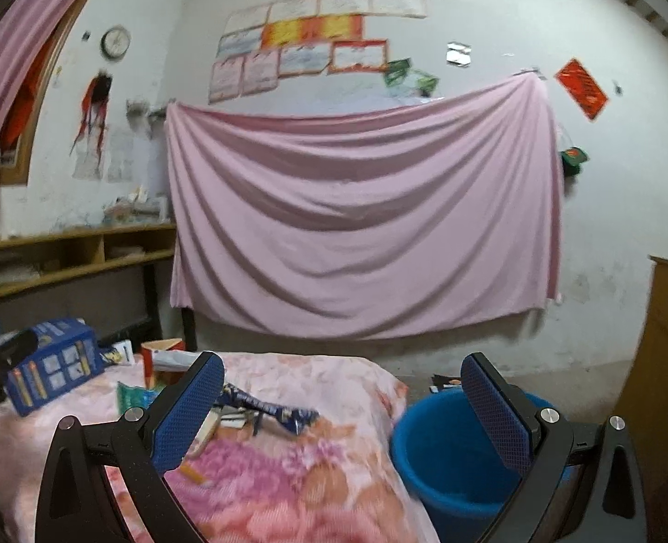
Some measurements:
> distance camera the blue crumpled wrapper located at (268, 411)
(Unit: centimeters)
24.6 cm
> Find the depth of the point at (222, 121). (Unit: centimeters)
112.1 cm
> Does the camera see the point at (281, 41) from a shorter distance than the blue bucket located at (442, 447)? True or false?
False
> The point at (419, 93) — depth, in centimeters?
102.4 cm
